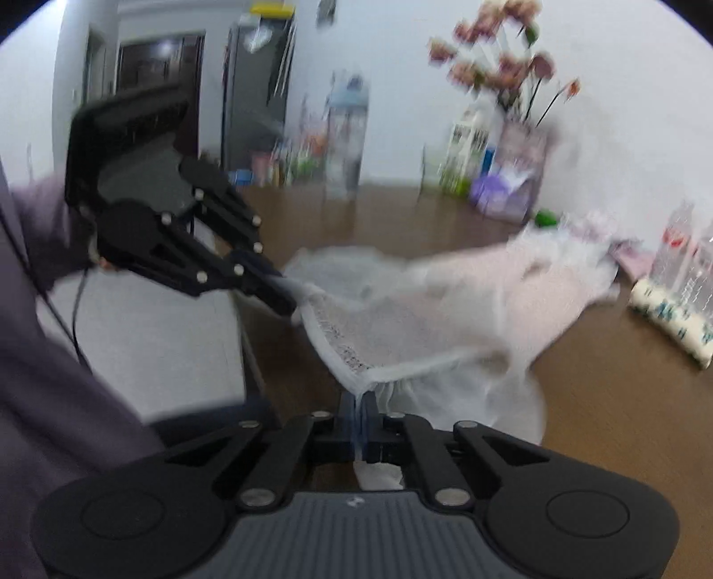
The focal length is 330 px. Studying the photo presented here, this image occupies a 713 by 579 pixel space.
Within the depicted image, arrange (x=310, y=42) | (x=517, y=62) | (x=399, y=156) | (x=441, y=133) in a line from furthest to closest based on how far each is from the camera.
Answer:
(x=310, y=42) > (x=399, y=156) > (x=441, y=133) > (x=517, y=62)

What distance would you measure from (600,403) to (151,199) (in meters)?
0.432

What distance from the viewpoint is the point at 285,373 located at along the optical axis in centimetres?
25.4

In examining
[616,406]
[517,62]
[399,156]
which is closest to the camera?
[616,406]

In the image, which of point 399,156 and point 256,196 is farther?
point 399,156

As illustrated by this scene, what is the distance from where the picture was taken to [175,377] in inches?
44.47

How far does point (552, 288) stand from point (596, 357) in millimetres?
129

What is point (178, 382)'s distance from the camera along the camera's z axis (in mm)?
1109

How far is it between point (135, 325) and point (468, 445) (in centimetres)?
165.4

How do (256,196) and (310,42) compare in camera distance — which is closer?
(256,196)

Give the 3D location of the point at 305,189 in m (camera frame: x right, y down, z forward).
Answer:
(-0.118, -0.282, 0.663)

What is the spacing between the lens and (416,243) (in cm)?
47.8

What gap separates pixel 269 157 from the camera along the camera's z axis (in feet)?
7.421

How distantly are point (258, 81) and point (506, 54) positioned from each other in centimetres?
233.4

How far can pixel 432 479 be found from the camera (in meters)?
0.062

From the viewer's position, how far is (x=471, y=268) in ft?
1.351

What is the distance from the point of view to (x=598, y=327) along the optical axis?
0.358 metres

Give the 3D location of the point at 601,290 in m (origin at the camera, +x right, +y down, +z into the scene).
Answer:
(0.388, -0.049, 0.430)

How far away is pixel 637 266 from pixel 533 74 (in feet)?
1.633

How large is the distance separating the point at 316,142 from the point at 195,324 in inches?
50.18

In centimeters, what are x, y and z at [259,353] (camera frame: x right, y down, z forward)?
(-8.5, 2.7, 26.8)

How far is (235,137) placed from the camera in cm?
233.2

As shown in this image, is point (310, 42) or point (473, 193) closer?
point (473, 193)
